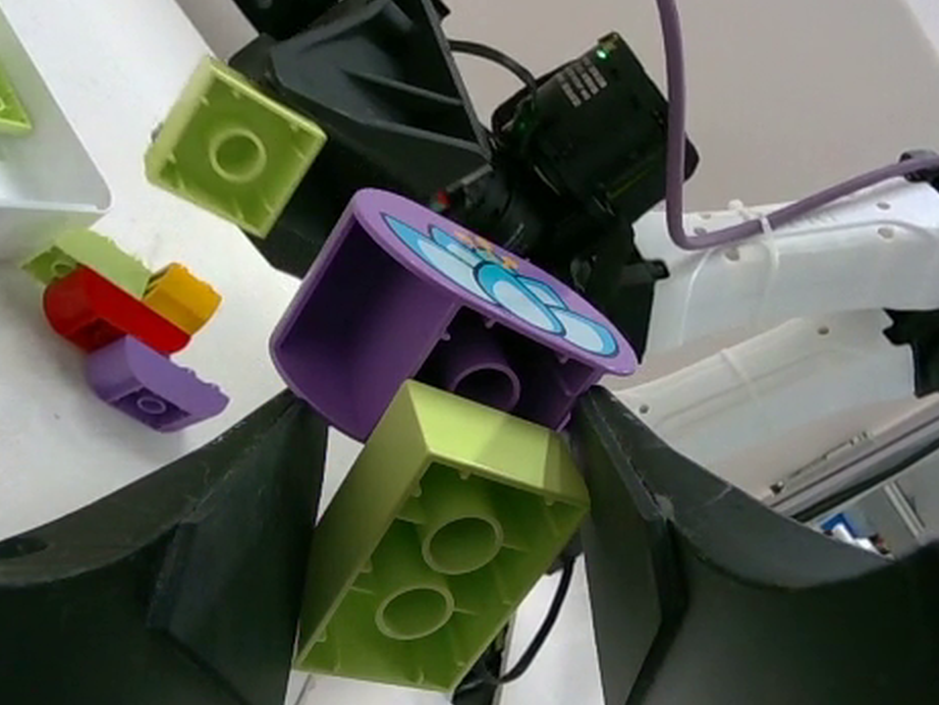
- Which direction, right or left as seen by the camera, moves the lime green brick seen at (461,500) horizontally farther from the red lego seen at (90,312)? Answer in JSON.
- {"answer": "right"}
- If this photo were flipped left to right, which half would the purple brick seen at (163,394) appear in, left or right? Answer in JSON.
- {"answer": "right"}
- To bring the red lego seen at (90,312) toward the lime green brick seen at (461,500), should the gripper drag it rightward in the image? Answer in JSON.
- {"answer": "yes"}
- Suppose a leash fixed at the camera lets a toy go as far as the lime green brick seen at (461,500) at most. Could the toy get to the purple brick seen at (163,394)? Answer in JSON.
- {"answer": "no"}
